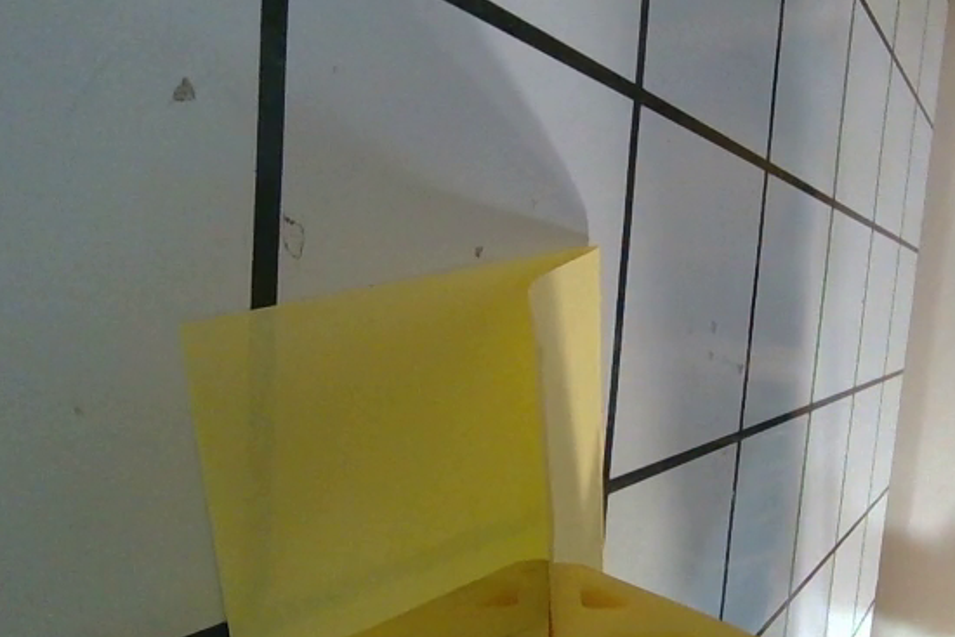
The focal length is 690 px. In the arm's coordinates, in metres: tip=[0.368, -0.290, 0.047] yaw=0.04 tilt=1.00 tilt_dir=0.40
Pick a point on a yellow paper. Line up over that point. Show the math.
Yellow paper: at (389, 429)
Where the gripper would land: (366, 534)
Gap right in the picture ≈ 0.006 m
Gap up in the picture ≈ 0.017 m
Picture right, in the arm's axes = (cos(yaw), sin(yaw)) = (cos(0.04), sin(0.04)) = (0.999, 0.040)
Picture up, in the arm's axes = (-sin(yaw), cos(yaw)) = (-0.040, 0.999)
Move = gap right × picture right + gap up × picture up = 0.006 × (0.999, 0.040) + 0.017 × (-0.040, 0.999) = (0.005, 0.017) m
New position = tip + move = (0.368, -0.290) + (0.005, 0.017) = (0.373, -0.273) m
Distance to move = √(0.005² + 0.017²) = 0.018 m
Lined up to begin with (within 0.02 m)? 0.018 < 0.02, so yes
